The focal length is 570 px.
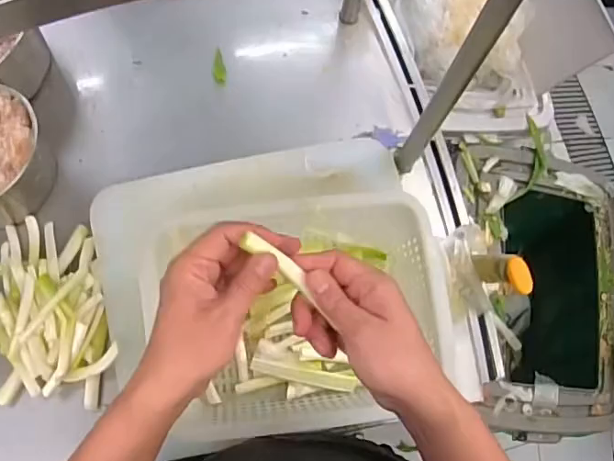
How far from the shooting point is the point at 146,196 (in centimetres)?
68.5

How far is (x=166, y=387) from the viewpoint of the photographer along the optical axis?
1.223ft

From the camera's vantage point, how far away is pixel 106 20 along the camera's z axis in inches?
31.96

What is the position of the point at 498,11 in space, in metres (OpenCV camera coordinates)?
(0.173, -0.194, 0.446)

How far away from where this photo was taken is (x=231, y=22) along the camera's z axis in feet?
2.706

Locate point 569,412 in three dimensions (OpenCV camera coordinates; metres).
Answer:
(0.484, 0.285, 0.890)

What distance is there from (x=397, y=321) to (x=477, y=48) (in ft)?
0.908

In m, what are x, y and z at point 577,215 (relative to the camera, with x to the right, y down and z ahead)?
(0.548, -0.055, 1.042)

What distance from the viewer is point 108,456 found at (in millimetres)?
361

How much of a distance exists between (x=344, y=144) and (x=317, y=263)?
0.354 m

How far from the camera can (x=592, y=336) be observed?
3.160 feet

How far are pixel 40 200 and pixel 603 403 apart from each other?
1000 millimetres

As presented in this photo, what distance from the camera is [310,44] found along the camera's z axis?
2.741ft

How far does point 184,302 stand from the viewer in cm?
38.9

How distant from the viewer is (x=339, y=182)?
2.440 ft
